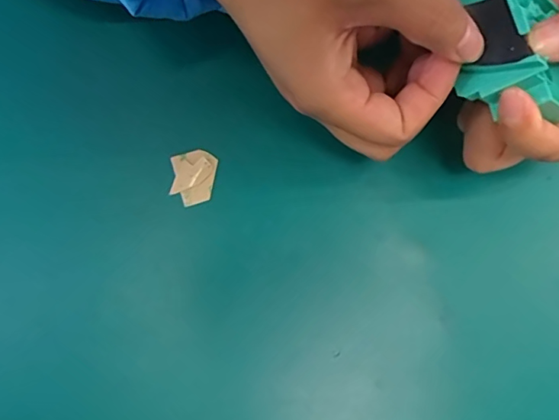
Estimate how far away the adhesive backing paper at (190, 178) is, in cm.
27.4
